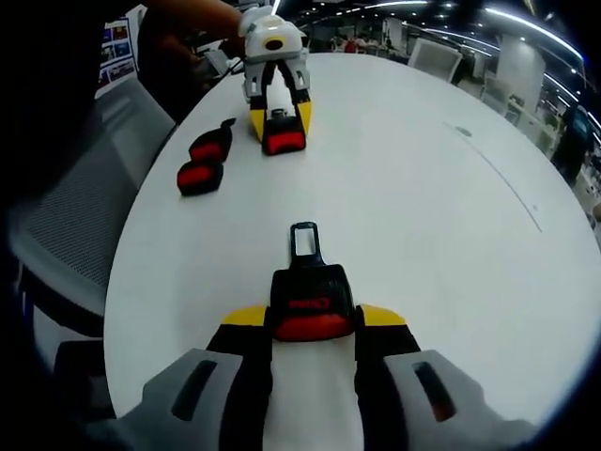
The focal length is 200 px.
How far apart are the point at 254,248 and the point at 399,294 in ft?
0.406

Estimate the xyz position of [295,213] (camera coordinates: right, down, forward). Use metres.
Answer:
(-0.010, -0.008, 0.185)

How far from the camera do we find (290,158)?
0.241 m

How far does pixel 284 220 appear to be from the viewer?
181mm

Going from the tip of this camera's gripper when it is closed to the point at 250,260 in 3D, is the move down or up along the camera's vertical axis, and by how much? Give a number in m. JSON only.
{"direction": "up", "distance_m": 0.029}

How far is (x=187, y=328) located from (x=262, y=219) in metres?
0.121

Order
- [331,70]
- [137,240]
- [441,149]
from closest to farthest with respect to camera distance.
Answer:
[137,240] < [441,149] < [331,70]

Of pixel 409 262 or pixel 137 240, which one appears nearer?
pixel 409 262

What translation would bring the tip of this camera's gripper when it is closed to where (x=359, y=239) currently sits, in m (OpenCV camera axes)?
(0.040, -0.047, 0.037)

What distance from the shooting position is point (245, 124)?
0.329 metres

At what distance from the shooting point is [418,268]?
5.52 inches

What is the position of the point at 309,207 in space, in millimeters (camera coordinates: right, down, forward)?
(3, -14, 189)

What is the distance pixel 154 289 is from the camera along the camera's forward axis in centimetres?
14.2

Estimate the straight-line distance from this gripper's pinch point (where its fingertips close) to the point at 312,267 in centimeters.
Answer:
3.2

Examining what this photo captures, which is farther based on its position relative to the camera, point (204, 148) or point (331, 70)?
point (331, 70)

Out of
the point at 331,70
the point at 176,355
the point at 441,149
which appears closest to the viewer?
the point at 176,355

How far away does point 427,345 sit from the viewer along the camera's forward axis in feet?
0.334

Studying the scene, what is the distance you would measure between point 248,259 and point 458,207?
0.224 m

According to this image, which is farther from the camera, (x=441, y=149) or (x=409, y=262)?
(x=441, y=149)

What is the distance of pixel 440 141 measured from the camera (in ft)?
0.852

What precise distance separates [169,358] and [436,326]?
21.2cm

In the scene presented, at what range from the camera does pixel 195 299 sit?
0.454ft

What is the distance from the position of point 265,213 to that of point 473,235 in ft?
0.710

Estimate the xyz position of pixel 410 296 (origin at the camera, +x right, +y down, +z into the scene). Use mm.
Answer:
(79, 56, 128)

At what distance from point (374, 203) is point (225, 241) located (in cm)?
14.5

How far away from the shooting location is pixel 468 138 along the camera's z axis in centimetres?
27.5

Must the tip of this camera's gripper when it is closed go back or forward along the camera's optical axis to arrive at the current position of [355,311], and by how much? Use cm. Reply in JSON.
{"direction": "back", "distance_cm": 2.1}
